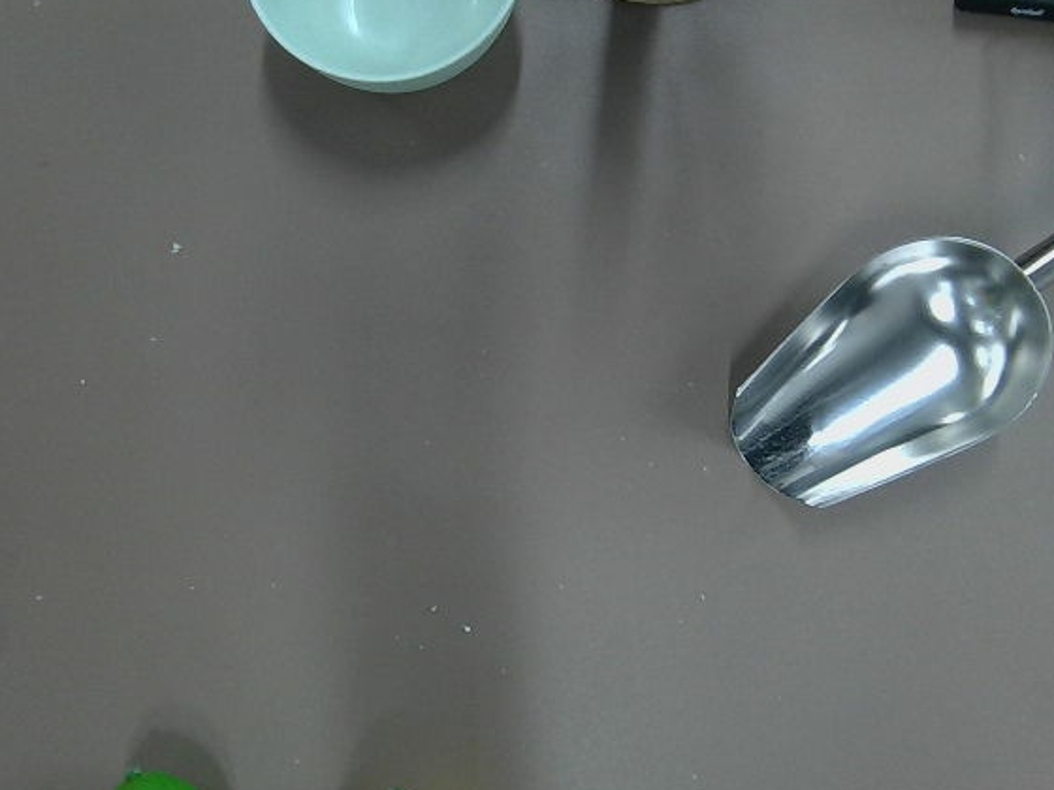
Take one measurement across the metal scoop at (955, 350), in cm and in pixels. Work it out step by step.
Actual size ≈ 9.5 cm
Endpoints: (909, 245), (992, 433)
Size in the image = √((992 - 909)² + (433 - 245)²) = 206 px
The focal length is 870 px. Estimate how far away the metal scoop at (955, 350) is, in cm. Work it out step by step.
Depth = focal length × actual size / size in the image = 870 × 9.5 / 206 = 40.1 cm
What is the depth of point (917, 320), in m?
0.41
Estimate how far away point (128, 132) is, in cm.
46.1
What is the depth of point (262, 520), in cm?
44.4
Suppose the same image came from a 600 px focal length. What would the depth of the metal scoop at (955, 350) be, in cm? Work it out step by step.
Depth = focal length × actual size / size in the image = 600 × 9.5 / 206 = 27.7 cm
